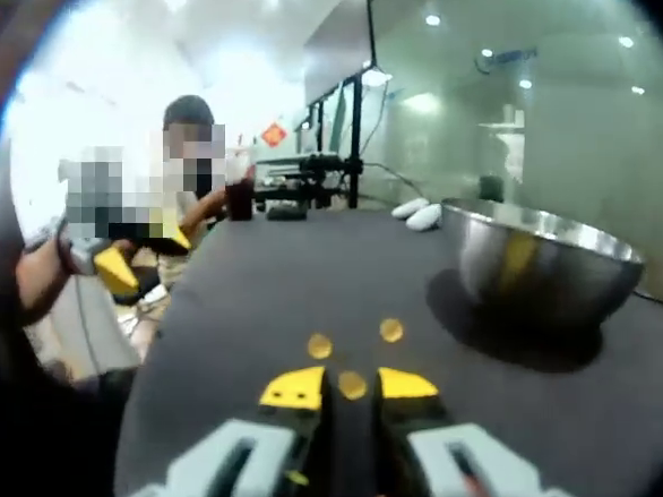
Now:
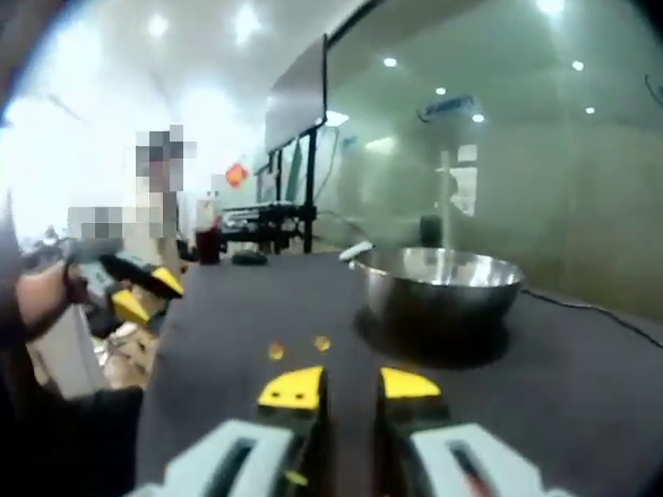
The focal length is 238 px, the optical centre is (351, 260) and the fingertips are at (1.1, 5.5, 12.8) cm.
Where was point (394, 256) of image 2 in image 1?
[488, 208]
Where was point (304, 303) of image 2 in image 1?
[356, 266]
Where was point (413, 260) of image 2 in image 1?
[508, 217]
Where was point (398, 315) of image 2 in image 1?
[499, 282]
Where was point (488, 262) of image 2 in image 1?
[591, 232]
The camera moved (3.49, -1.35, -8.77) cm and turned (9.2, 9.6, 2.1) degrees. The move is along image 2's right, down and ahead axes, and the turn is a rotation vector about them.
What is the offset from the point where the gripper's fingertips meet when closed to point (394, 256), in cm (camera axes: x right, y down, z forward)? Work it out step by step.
Same point in image 1: (488, 208)
Lens distortion: too large to triangulate
Depth ≈ 34.0 cm
Right of the camera = (x - centre x) * depth / focal length = (394 - 351) * 34.0 / 238 = 6.1 cm
Down from the camera = (y - centre y) * depth / focal length = (256 - 260) * 34.0 / 238 = -0.6 cm
Offset = (right, down, depth) - fingertips = (6.1, -0.6, 34.0) - (1.1, 5.5, 12.8) = (5.0, -6.1, 21.2) cm
Between the fingers? no
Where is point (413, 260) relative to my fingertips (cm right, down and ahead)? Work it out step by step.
Same point in image 1: (508, 217)
Lens distortion: too large to triangulate
Depth ≈ 34.7 cm
Right of the camera ≈ 9.3 cm
Down from the camera ≈ 0.0 cm
Offset = (right, down, depth) - fingertips = (9.3, 0.0, 34.7) - (1.1, 5.5, 12.8) = (8.2, -5.5, 21.9) cm
Between the fingers? no
